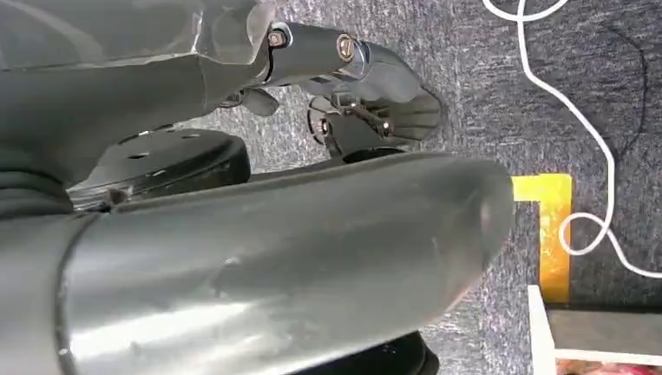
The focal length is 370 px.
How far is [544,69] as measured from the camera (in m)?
0.524

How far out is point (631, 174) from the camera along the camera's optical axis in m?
0.529

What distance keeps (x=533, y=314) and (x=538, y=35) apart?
1.503ft

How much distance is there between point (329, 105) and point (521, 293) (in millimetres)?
471

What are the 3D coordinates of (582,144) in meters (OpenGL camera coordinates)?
(0.364, 0.062, -0.538)

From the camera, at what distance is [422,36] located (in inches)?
22.30

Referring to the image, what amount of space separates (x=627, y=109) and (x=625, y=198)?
5.10 inches

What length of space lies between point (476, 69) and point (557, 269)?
1.161ft

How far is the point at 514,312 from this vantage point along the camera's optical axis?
0.671 m

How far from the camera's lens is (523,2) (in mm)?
504

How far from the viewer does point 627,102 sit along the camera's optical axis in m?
0.502

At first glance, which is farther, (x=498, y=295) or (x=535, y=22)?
(x=498, y=295)

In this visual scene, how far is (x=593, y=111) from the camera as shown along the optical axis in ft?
1.706

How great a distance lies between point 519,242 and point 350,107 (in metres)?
0.359

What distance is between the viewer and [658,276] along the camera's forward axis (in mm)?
533

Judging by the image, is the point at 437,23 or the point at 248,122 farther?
the point at 248,122

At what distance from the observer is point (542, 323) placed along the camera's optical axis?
0.572 m

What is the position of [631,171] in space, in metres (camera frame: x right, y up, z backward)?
(0.426, 0.023, -0.528)

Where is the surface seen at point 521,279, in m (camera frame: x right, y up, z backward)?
(0.328, -0.158, -0.643)

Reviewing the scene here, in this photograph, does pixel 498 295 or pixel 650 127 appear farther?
pixel 498 295

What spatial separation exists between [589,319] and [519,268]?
0.120 m
